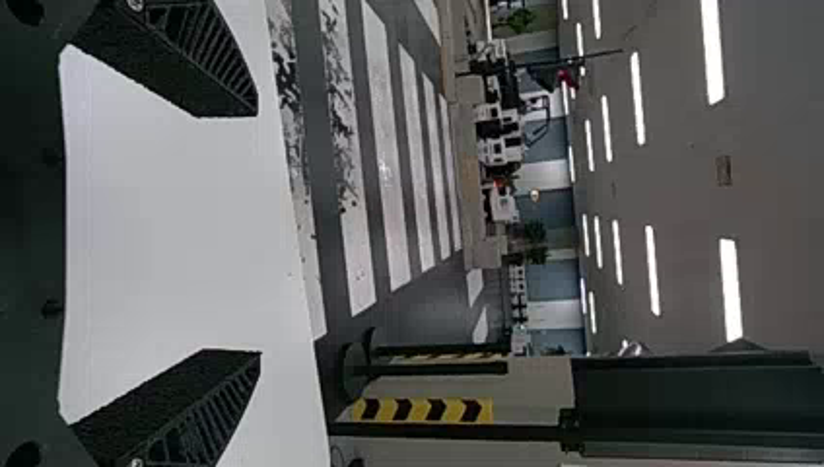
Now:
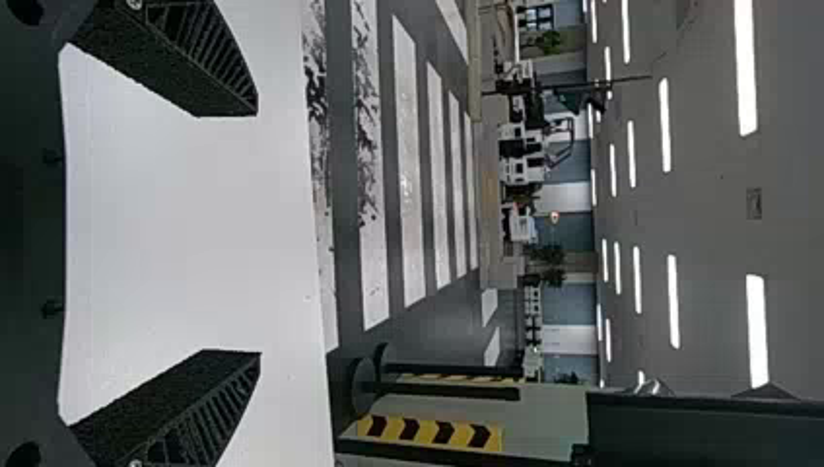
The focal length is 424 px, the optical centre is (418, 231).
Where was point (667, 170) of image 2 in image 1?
[641, 142]
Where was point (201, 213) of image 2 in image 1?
[175, 191]
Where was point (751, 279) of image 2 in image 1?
[723, 243]
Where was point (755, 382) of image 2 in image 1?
[730, 341]
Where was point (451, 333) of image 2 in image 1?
[439, 315]
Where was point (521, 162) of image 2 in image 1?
[499, 142]
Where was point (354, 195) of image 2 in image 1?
[333, 182]
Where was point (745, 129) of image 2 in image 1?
[713, 98]
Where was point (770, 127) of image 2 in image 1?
[736, 95]
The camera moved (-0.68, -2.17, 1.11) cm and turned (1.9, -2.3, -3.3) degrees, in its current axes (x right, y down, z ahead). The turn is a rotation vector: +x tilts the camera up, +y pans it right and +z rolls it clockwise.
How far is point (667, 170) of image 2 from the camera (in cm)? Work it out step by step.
Same point in image 1: (641, 142)
Lens distortion: small
Without the rotation = (641, 142) rotated by (-1.9, 2.3, 3.3) degrees = (666, 168)
Shift in y = 168 - 170 = -2 px, too small to triangulate
Depth by eye ≈ 578.7 cm
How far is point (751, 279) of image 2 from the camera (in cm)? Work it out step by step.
Same point in image 1: (723, 243)
Lens distortion: small
Without the rotation = (723, 243) rotated by (-1.9, 2.3, 3.3) degrees = (749, 276)
Shift in y = 276 - 279 = -3 px, too small to triangulate
Depth by eye ≈ 345.7 cm
